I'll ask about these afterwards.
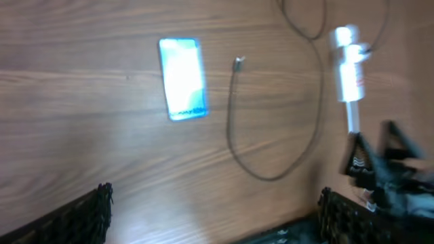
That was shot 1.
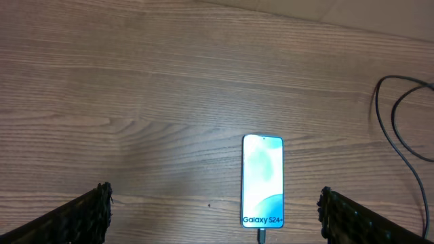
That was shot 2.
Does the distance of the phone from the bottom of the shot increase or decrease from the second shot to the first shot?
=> increase
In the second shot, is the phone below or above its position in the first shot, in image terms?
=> below
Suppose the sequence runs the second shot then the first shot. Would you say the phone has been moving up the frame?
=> yes
